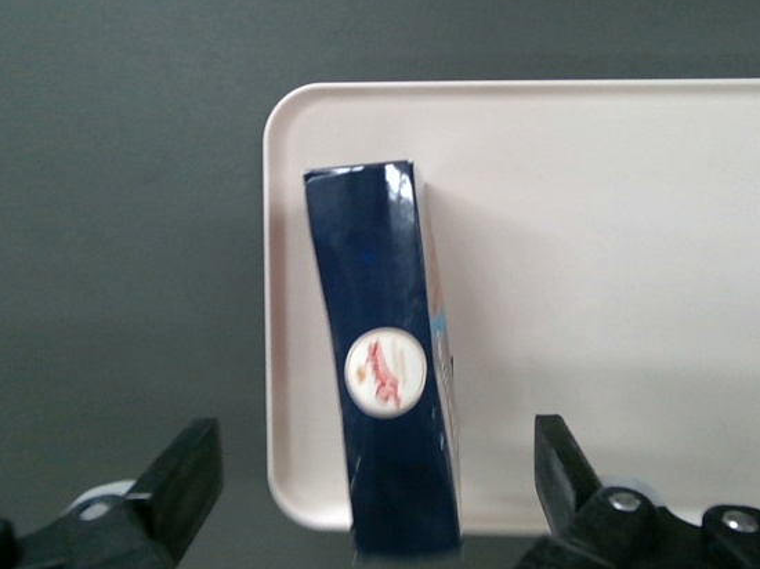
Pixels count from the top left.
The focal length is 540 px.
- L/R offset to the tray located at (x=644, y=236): 159 millimeters right
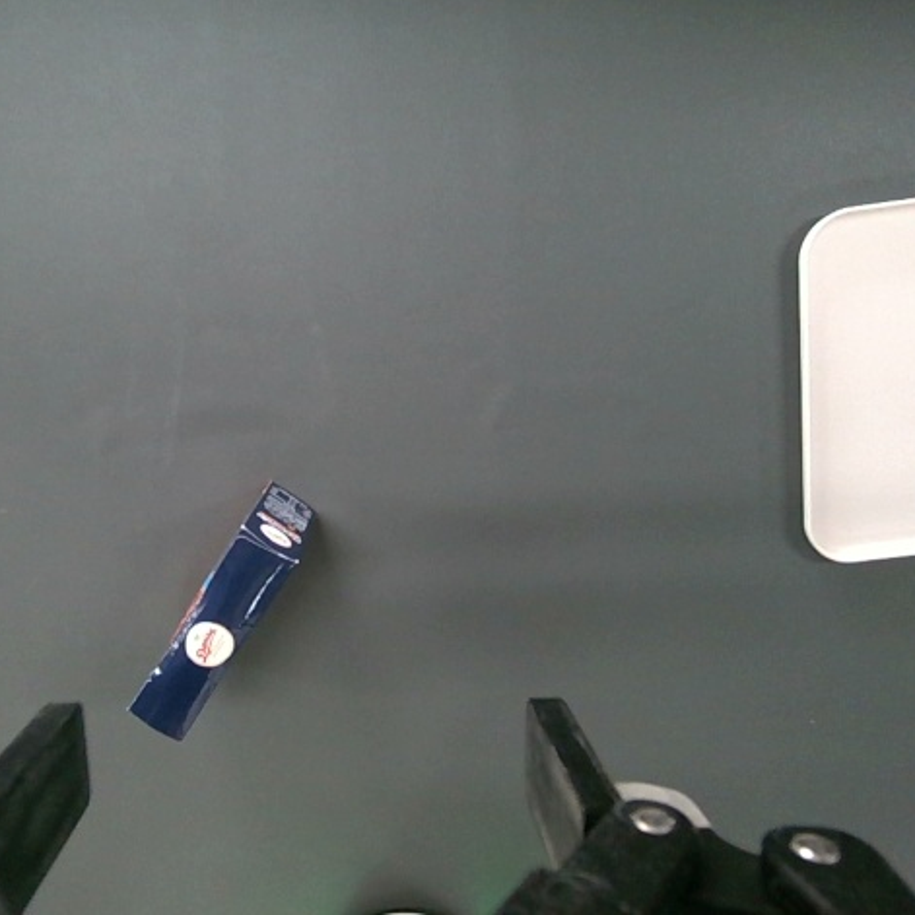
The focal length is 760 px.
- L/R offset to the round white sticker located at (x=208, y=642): 79 millimeters left
